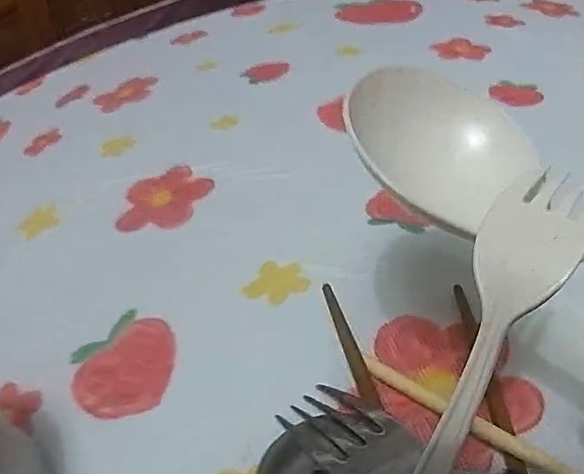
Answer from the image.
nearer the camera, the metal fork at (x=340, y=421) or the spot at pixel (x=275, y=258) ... The metal fork at (x=340, y=421)
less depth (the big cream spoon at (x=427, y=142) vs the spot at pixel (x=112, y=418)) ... The big cream spoon at (x=427, y=142)
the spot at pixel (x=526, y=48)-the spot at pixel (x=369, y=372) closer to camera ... The spot at pixel (x=369, y=372)
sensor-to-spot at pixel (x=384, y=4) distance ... 0.472 m
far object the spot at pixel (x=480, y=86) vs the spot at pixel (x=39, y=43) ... The spot at pixel (x=39, y=43)
